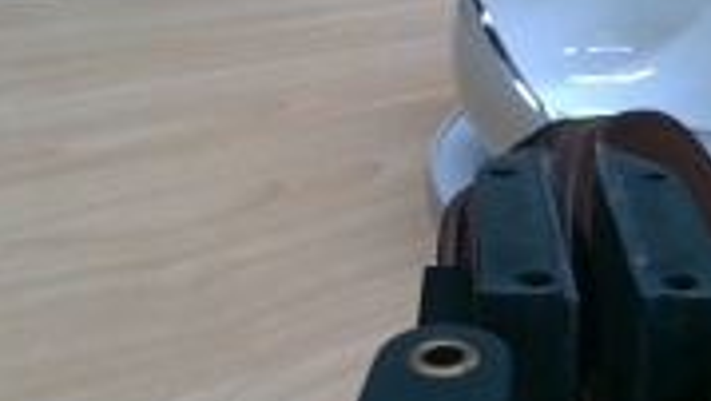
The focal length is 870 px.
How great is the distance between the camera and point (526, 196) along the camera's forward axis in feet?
0.322

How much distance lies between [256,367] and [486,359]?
0.213 metres

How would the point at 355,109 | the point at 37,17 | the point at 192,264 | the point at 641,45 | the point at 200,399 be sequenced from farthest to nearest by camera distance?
the point at 37,17, the point at 355,109, the point at 641,45, the point at 192,264, the point at 200,399

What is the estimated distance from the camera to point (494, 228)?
0.297 ft

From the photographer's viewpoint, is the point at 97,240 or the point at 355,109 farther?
the point at 355,109

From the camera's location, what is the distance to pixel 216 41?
46.1cm

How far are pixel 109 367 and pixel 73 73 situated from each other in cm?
19.8

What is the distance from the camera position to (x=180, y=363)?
10.96 inches

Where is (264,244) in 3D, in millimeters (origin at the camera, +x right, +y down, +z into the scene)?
(-32, 16, 326)

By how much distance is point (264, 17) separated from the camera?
0.487m

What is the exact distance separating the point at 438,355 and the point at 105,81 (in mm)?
378

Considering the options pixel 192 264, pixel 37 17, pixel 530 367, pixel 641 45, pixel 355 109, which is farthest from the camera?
pixel 37 17

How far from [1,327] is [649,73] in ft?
0.832

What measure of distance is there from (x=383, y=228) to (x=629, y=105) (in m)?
0.109

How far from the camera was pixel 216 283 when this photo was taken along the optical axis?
0.309m

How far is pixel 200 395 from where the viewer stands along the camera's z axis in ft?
0.880

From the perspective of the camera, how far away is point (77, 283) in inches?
12.18

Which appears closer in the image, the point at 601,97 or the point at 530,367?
the point at 530,367

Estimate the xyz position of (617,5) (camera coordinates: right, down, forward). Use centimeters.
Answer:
(10.7, -7.9, 33.8)

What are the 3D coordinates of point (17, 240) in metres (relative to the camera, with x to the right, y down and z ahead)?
(-0.118, 0.014, 0.328)

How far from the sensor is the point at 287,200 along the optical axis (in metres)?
0.347

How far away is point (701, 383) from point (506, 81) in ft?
0.680

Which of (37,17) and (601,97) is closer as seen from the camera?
(601,97)
